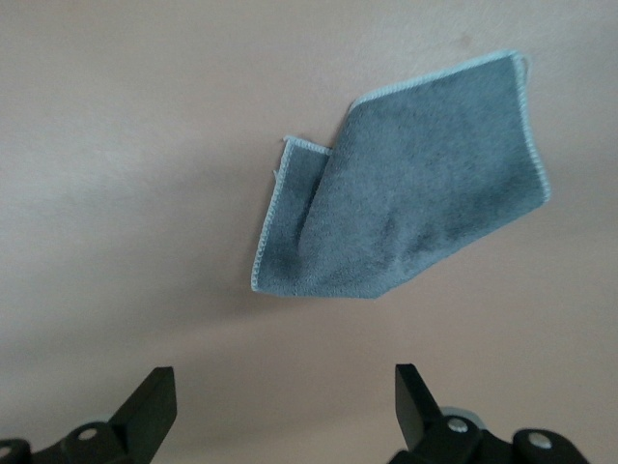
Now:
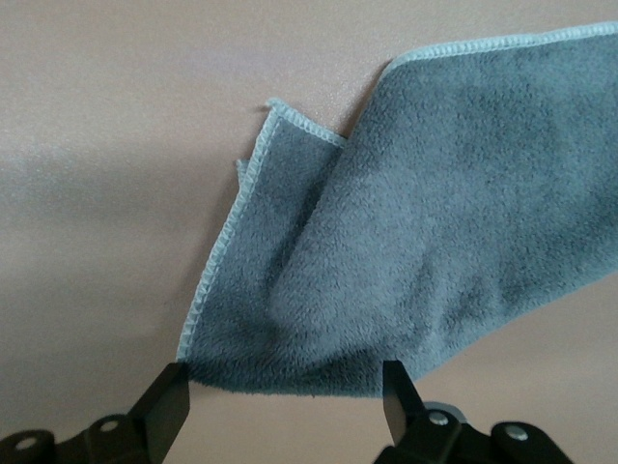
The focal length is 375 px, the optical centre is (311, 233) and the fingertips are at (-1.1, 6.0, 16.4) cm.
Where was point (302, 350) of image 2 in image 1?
[315, 270]
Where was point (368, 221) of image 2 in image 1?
[345, 198]
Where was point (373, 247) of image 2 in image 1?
[351, 212]
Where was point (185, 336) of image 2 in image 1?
[255, 268]
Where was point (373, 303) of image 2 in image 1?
[356, 243]
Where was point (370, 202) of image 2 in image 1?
[344, 187]
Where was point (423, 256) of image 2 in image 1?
[388, 214]
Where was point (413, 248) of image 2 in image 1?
[381, 210]
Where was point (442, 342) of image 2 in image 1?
[406, 265]
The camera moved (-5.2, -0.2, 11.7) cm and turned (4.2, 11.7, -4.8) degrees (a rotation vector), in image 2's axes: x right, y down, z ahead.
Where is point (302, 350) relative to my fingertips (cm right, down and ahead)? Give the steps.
In image 1: (315, 270)
Lens distortion: small
Without the rotation = (315, 270) rotated by (-4.2, -11.7, 4.8) degrees = (233, 296)
Disparity in x = 233 − 302 = -69 px
Pixels from centre = 233 − 311 = -78 px
Depth = (focal length × move right − pixels from centre × move ahead) ÷ disparity = (375 × (-5.2) − (-78) × 11.7) ÷ (-69) = (-1950 − (-912.6)) ÷ (-69) = -1037.4 ÷ (-69) = 15.0 cm
Right of the camera = (x − centre x) × depth ÷ focal length = (302 − 311) × 15.0 ÷ 375 = -0.4 cm
Down from the camera = (y − centre y) × depth ÷ focal length = (350 − 233) × 15.0 ÷ 375 = 4.7 cm
Offset = (right, down, depth) − fingertips = (-0.4, 4.7, 15.0) − (-1.1, 6.0, 16.4) = (0.7, -1.3, -1.4) cm
Between the fingers? maybe
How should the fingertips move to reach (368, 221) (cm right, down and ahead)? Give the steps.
In image 1: (345, 198)
Lens distortion: small
Without the rotation = (345, 198) rotated by (-4.2, -11.7, 4.8) degrees = (270, 225)
Disparity in x = 270 − 368 = -98 px
Pixels from centre = 270 − 311 = -41 px
Depth = (focal length × move right − pixels from centre × move ahead) ÷ disparity = (375 × (-5.2) − (-41) × 11.7) ÷ (-98) = (-1950 − (-479.7)) ÷ (-98) = -1470.3 ÷ (-98) = 15.0 cm
Right of the camera = (x − centre x) × depth ÷ focal length = (368 − 311) × 15.0 ÷ 375 = 2.3 cm
Down from the camera = (y − centre y) × depth ÷ focal length = (221 − 233) × 15.0 ÷ 375 = -0.5 cm
Offset = (right, down, depth) − fingertips = (2.3, -0.5, 15.0) − (-1.1, 6.0, 16.4) = (3.4, -6.5, -1.4) cm
Between the fingers? no
